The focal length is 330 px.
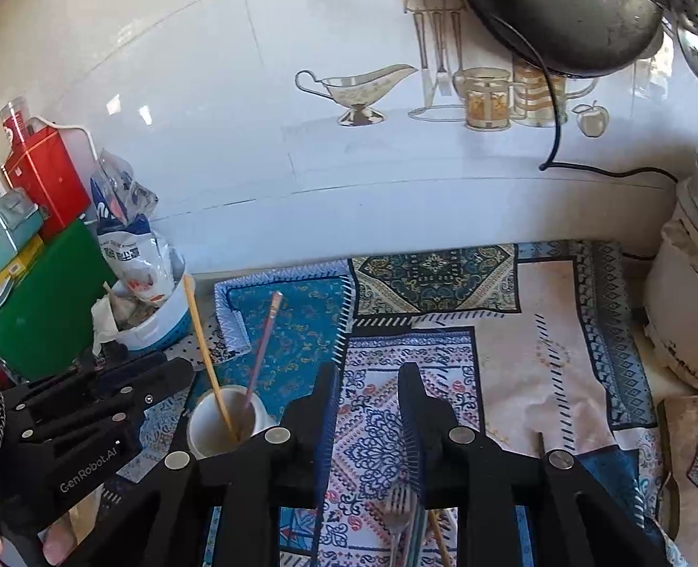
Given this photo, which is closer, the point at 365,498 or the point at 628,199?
the point at 365,498

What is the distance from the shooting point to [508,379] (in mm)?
356

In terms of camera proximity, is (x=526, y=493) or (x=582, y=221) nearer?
(x=526, y=493)

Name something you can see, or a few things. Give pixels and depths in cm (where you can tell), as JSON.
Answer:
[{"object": "light wooden chopstick", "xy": [204, 347]}, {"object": "metal fork", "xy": [395, 521], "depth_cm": 26.8}, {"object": "white cup", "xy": [214, 419], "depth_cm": 31.5}, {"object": "striped utensil", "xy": [412, 562], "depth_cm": 23.0}, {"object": "dark reddish chopstick", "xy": [261, 345]}, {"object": "food bag", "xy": [130, 255], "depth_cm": 40.0}]

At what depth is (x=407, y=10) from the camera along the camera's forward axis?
0.816 ft

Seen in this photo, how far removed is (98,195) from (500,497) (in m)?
0.496

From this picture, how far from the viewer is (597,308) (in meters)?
0.373

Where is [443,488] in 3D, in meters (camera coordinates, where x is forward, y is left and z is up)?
(0.063, -0.022, -0.047)

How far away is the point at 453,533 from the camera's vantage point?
9.57 inches

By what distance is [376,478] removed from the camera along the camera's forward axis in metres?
0.308

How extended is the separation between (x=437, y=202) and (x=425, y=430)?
1.220ft

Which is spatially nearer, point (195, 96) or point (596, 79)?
point (596, 79)

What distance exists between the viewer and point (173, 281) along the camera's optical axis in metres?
0.460

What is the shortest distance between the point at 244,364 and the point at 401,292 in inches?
10.17

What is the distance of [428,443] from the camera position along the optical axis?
0.076 m

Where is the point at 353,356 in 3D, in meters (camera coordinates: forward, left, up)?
(0.434, -0.006, -0.097)

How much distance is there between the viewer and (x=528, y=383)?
344 mm

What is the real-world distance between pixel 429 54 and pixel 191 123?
0.311m
